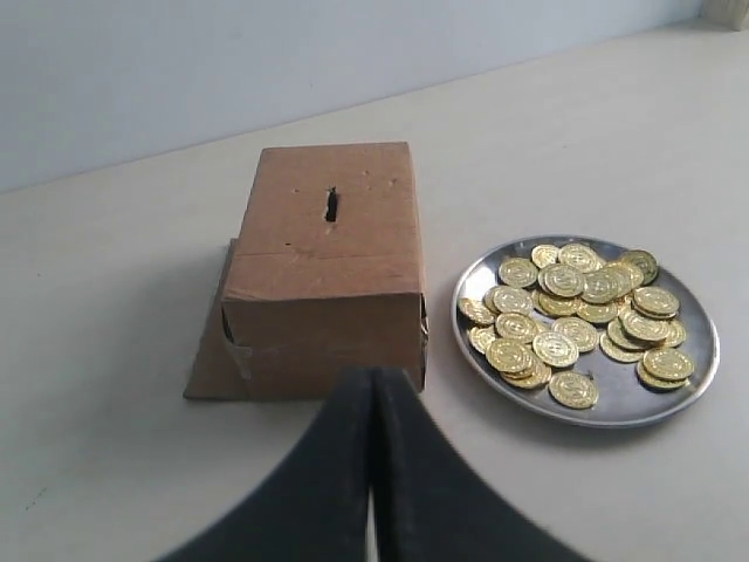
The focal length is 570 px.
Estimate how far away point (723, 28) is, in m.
0.880
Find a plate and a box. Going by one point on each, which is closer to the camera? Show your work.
Plate: at (627, 404), depth ~ 41.2 cm
Box: at (321, 292), depth ~ 37.5 cm
Depths: 37.5 < 41.2
Closer: box
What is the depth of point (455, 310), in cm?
47.2
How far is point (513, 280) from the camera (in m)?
0.505
